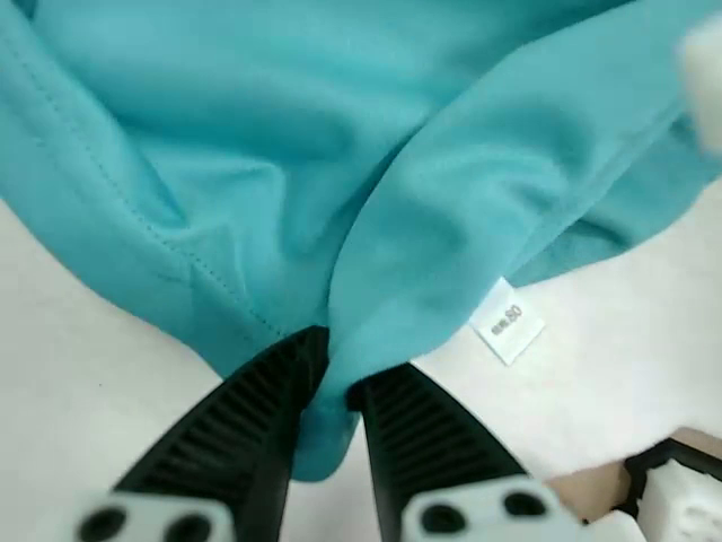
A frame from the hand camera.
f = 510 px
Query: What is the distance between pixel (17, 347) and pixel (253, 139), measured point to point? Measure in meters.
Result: Approximately 0.101 m.
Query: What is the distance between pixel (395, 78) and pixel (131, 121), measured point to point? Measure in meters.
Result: Approximately 0.069 m.
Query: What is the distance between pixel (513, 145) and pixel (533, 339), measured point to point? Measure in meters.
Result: Approximately 0.066 m.
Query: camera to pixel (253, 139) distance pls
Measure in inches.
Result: Approximately 5.2 in.
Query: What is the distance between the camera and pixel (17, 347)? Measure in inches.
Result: Approximately 6.2 in.
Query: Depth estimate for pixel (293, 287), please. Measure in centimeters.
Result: Approximately 13.9 cm.
